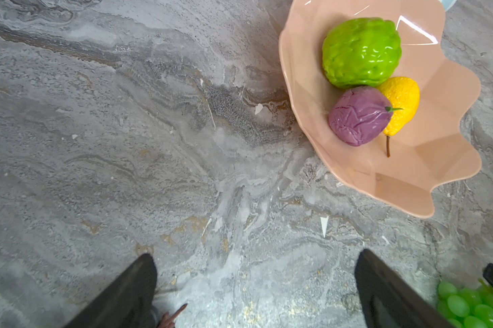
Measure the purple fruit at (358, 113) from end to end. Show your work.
Actual size ≈ 4.9 cm
Opposite edges: (341, 96), (378, 133)
Size in pixels = √((378 - 341)² + (133 - 96)²) = 52 px
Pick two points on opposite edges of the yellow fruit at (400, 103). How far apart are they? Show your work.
Actual size ≈ 5.0 cm
Opposite edges: (396, 77), (404, 125)
Size in pixels = √((404 - 396)² + (125 - 77)²) = 49 px
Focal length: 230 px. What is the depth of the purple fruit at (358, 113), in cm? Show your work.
Depth = focal length × actual size / size in pixels = 230 × 4.9 / 52 = 21.7 cm
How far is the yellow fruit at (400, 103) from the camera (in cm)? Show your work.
Depth = focal length × actual size / size in pixels = 230 × 5.0 / 49 = 23.5 cm
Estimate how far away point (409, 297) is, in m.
0.067
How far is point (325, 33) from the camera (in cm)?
26.1
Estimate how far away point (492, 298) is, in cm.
24.2
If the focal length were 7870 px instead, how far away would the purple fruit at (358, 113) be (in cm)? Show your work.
Depth = focal length × actual size / size in pixels = 7870 × 4.9 / 52 = 741.6 cm
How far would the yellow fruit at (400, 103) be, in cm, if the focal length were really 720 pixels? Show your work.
Depth = focal length × actual size / size in pixels = 720 × 5.0 / 49 = 73.5 cm
